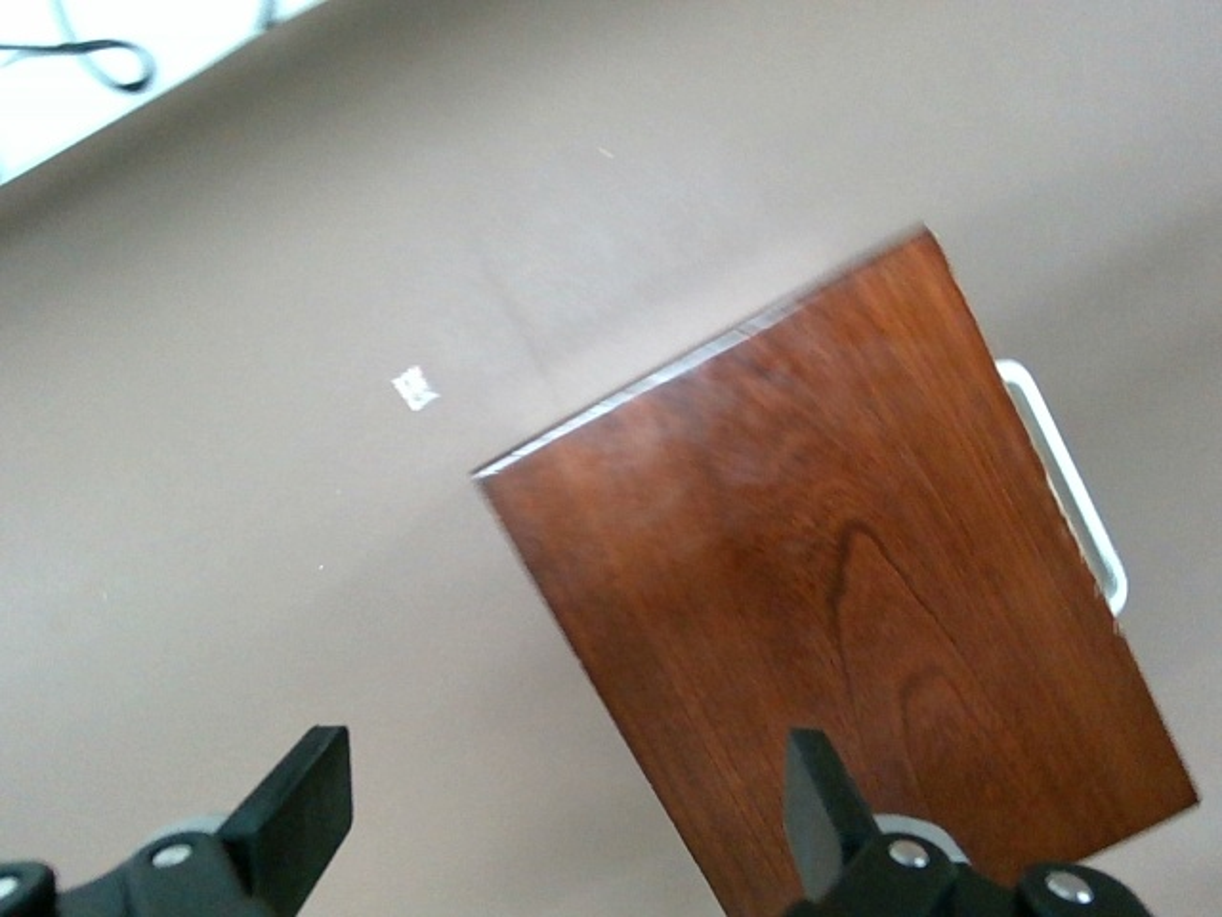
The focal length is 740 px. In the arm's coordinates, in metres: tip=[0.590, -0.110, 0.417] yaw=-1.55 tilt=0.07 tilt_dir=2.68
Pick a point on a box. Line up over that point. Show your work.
Box: pixel (862, 591)
Spot straight below the gripper: (611, 525)
Gap right in the image ≈ 0.126 m
Gap up in the image ≈ -0.037 m
Image right, in the arm's axes = (cos(yaw), sin(yaw)) = (cos(-1.55), sin(-1.55)) = (0.021, -1.000)
Image up, in the arm's axes = (-sin(yaw), cos(yaw)) = (1.000, 0.021)
Move = gap right × image right + gap up × image up = 0.126 × (0.021, -1.000) + (-0.037) × (1.000, 0.021) = (-0.034, -0.127) m
Target = tip + move = (0.590, -0.110) + (-0.034, -0.127) = (0.556, -0.237) m
Length of the move = √((-0.034)² + (-0.127)²) = 0.131 m
Lined up already (within 0.02 m)? 0.131 ≥ 0.02, so no
